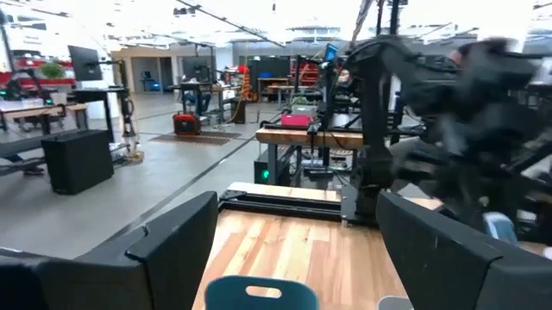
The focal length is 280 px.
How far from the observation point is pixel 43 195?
282.4 centimetres

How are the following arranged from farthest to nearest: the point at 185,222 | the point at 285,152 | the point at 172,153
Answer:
the point at 172,153, the point at 285,152, the point at 185,222

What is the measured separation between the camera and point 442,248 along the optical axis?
7.1 cm

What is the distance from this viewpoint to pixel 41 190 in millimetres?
2961

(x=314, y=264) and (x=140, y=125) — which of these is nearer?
(x=314, y=264)

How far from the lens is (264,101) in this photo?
5671 mm

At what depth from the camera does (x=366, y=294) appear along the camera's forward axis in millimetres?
455

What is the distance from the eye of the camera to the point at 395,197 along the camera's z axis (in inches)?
3.85

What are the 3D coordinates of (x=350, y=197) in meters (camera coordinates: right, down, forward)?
(0.194, 0.108, 0.746)

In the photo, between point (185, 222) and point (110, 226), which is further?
point (110, 226)

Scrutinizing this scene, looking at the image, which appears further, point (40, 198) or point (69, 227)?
point (40, 198)

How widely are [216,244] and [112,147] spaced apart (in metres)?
3.956

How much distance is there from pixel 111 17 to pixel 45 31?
1.054 meters

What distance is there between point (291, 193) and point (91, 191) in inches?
116.31

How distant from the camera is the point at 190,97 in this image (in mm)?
5668

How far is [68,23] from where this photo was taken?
427.9cm

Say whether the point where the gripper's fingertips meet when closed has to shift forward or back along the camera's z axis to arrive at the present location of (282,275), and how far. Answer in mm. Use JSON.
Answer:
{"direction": "forward", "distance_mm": 391}

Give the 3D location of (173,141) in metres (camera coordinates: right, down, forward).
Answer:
(-1.881, -0.283, 5.049)

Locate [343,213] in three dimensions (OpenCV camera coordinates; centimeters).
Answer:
(16.1, 13.6, 68.0)

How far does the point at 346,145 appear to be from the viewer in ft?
5.442

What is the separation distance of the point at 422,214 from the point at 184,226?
0.069 m

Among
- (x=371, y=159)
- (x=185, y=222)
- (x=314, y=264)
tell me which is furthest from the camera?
(x=371, y=159)

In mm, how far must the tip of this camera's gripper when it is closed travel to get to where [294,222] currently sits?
589

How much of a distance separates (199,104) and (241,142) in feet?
4.257

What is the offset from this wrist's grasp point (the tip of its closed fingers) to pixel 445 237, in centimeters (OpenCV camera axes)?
(3.2, 0.1, -4.0)

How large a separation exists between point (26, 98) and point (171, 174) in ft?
5.926

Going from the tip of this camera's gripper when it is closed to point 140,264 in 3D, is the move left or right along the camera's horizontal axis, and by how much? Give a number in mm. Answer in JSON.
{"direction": "left", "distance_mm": 38}
